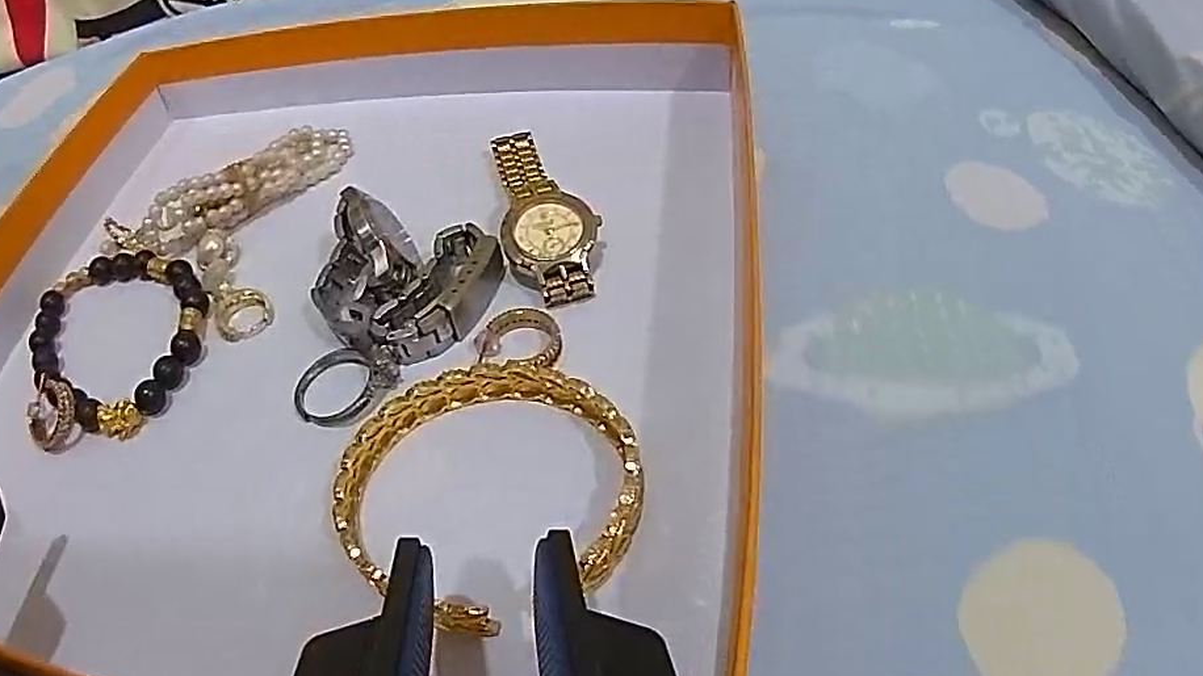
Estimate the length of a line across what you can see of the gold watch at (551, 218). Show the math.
Physical size ≈ 2.3 cm
Endpoints: (502, 223), (596, 214)
Size in pixels = √((596 − 502)² + (223 − 214)²) = 94 px
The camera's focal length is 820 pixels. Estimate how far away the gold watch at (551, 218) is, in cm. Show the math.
Distance from the camera = focal length × physical size / size in pixels = 820 × 2.3 / 94 = 20.1 cm
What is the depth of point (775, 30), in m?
0.27
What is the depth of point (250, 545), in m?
0.16
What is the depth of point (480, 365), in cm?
17.7
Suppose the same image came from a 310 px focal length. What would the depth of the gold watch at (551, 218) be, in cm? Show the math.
Distance from the camera = focal length × physical size / size in pixels = 310 × 2.3 / 94 = 7.6 cm
